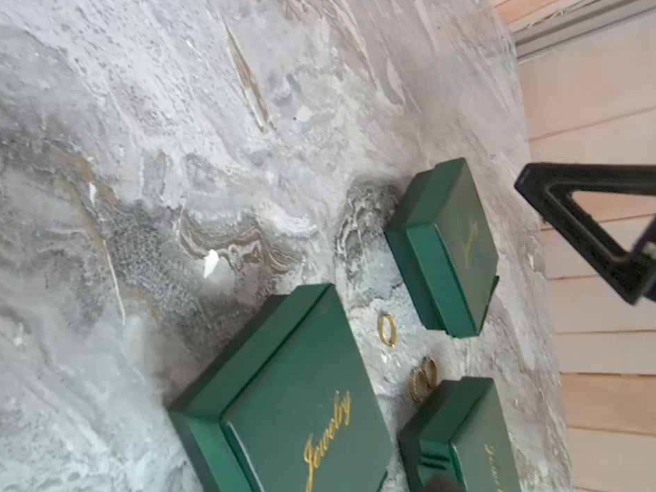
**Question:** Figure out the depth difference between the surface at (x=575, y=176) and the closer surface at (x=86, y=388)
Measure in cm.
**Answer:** Around 14.7 cm.

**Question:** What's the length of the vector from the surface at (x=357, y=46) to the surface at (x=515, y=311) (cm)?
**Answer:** Around 34.1 cm.

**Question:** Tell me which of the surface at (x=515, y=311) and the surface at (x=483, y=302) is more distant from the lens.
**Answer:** The surface at (x=515, y=311).

